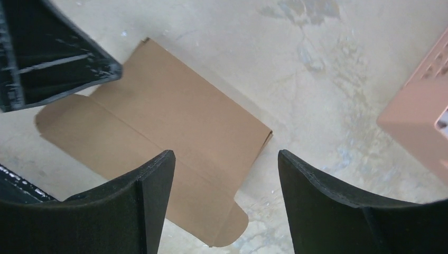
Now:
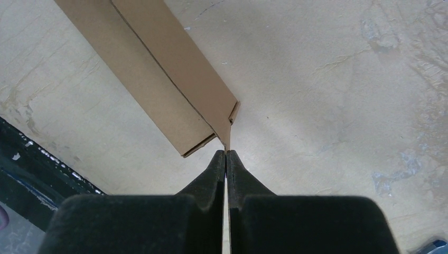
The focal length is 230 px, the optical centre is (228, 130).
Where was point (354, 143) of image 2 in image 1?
[303, 142]
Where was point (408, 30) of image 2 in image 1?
[329, 57]
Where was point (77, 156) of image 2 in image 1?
[43, 171]
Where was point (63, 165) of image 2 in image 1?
[24, 182]
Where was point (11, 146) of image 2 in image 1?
out of view
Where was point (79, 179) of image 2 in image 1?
[43, 195]
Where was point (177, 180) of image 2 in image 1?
hidden
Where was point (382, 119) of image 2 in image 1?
[321, 122]
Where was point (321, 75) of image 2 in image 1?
[273, 88]
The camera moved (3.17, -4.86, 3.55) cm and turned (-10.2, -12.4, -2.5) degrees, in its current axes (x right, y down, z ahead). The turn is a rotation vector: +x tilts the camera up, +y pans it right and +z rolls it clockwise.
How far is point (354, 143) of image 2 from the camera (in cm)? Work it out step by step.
Same point in image 1: (303, 142)
Lens distortion: small
Corrected for the turn = (303, 142) rotated by (10.2, 12.4, 2.5) degrees = (364, 105)
Disparity in y = 105 - 143 = -38 px
Pixels from centre = 105 - 130 = -25 px
Depth = (focal length * move down - pixels from centre * move ahead) / disparity = (230 * (-4.86) - (-25) * 3.55) / (-38) = (-1117.8 - (-88.75)) / (-38) = -1029.05 / (-38) = 27.1 cm
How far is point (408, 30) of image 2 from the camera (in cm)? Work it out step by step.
Same point in image 1: (329, 57)
Lens distortion: small
Corrected for the turn = (329, 57) rotated by (10.2, 12.4, 2.5) degrees = (413, 1)
Disparity in y = 1 - 30 = -29 px
Pixels from centre = 1 - 130 = -129 px
Depth = (focal length * move down - pixels from centre * move ahead) / disparity = (230 * (-4.86) - (-129) * 3.55) / (-29) = (-1117.8 - (-457.95)) / (-29) = -659.85 / (-29) = 22.8 cm
